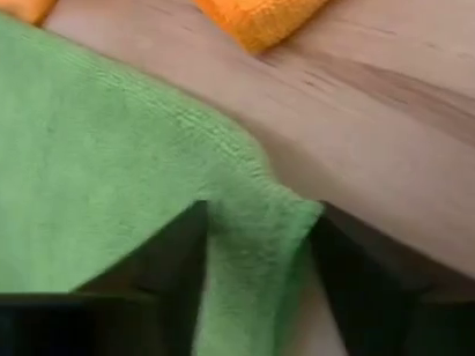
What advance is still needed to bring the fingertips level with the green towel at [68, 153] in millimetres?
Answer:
65 mm
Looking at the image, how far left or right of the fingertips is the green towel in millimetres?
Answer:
86 mm to the left
